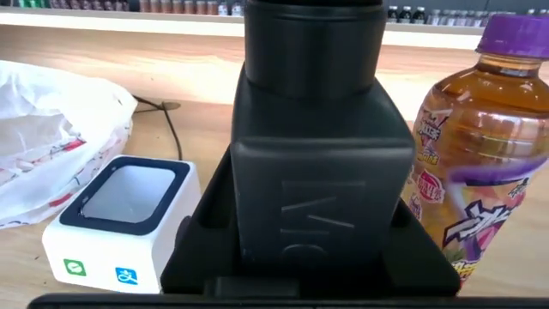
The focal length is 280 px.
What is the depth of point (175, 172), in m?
0.280
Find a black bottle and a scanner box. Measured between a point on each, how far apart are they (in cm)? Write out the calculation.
Black bottle: at (322, 141), depth ≈ 5.5 cm
Scanner box: at (109, 237), depth ≈ 22.0 cm
Gap in the image plane ≈ 15.3 cm
Depth gap = 22.0 - 5.5 = 16.5 cm
Total distance = √(gap in the image plane² + depth gap²) = √(15.3² + 16.5²) = 22.5 cm
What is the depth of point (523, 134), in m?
0.119
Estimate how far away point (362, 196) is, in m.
0.061
